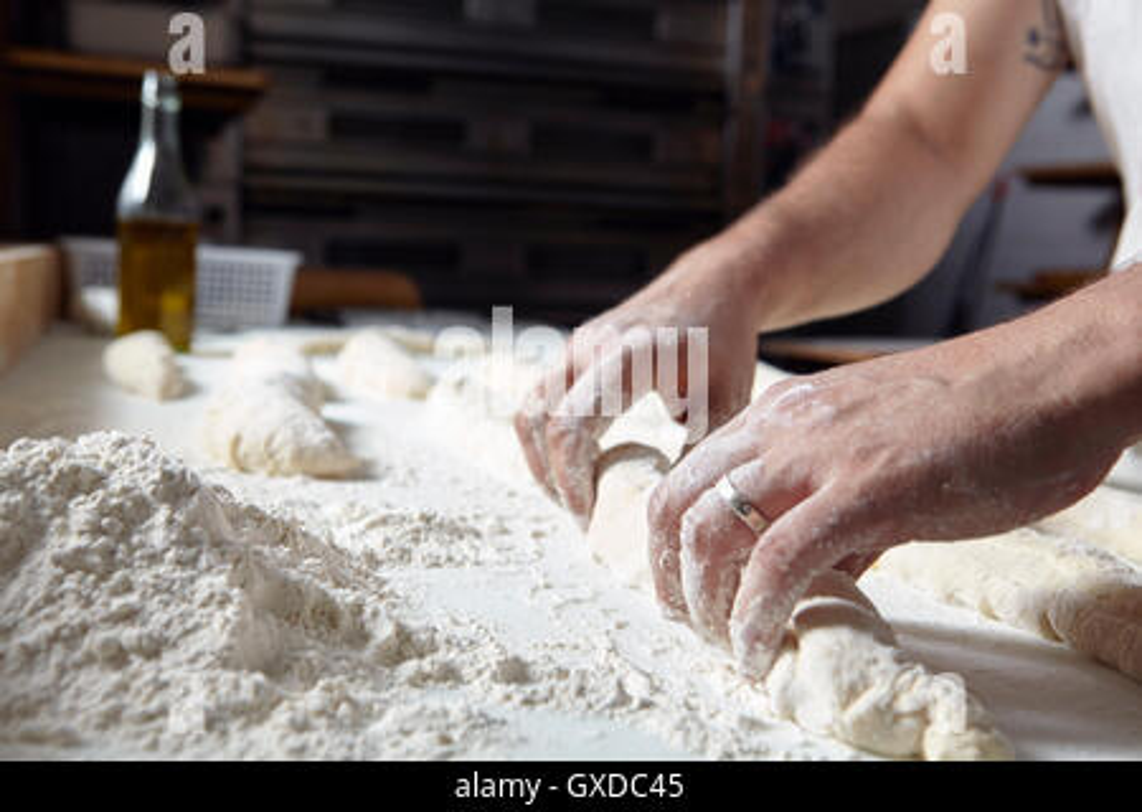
how far apart the glass bottle of olive oil seen at 158,224 and the white plastic basket seen at 214,280
In millimeters, please. Leave out the unit. -> 277
Now determine: the glass bottle of olive oil seen at 158,224 or the white plastic basket seen at 214,280, which is farther from the camera? -> white plastic basket
Compared to the shaped dough piece seen at 820,645, how much farther from the lens is the dough ball seen at 272,435? In millimeters, please. Leave out the unit. -> 279
